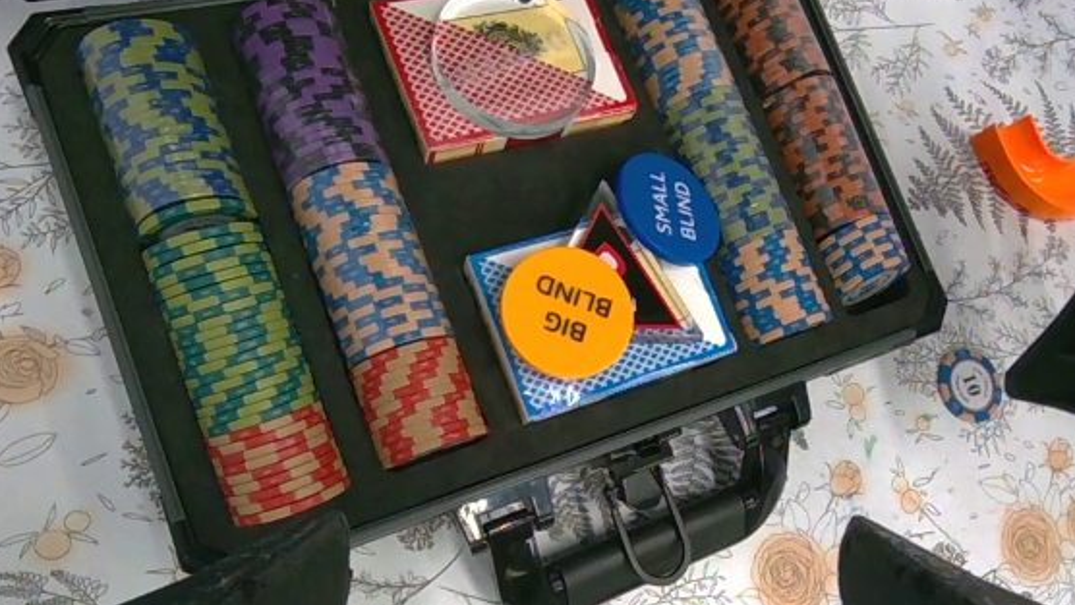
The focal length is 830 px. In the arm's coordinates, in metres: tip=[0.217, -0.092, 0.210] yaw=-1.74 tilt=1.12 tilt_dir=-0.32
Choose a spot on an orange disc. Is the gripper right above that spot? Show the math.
Orange disc: pixel (563, 308)
Going straight down, the gripper lands at: (437, 579)
Gap right in the picture ≈ 0.030 m
Gap up in the picture ≈ 0.091 m
Picture right, in the arm's axes = (cos(yaw), sin(yaw)) = (cos(-1.74), sin(-1.74)) = (-0.168, -0.986)
Picture up, in the arm's axes = (-sin(yaw), cos(yaw)) = (0.986, -0.168)
Move = gap right × picture right + gap up × picture up = 0.030 × (-0.168, -0.986) + 0.091 × (0.986, -0.168) = (0.085, -0.045) m
Target = tip + move = (0.217, -0.092) + (0.085, -0.045) = (0.302, -0.137) m
Distance to move = √(0.085² + (-0.045)²) = 0.096 m
Lined up (within 0.02 m)? 0.096 ≥ 0.02, so no
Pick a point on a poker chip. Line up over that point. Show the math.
Poker chip: pixel (967, 379)
Going straight down, the gripper lands at: (437, 579)
Gap right in the picture ≈ 0.273 m
Gap up in the picture ≈ 0.110 m
Picture right, in the arm's axes = (cos(yaw), sin(yaw)) = (cos(-1.74), sin(-1.74)) = (-0.168, -0.986)
Picture up, in the arm's axes = (-sin(yaw), cos(yaw)) = (0.986, -0.168)
Move = gap right × picture right + gap up × picture up = 0.273 × (-0.168, -0.986) + 0.110 × (0.986, -0.168) = (0.063, -0.288) m
Target = tip + move = (0.217, -0.092) + (0.063, -0.288) = (0.280, -0.380) m
Distance to move = √(0.063² + (-0.288)²) = 0.295 m
Lined up before moving (within 0.02 m)? 0.295 ≥ 0.02, so no
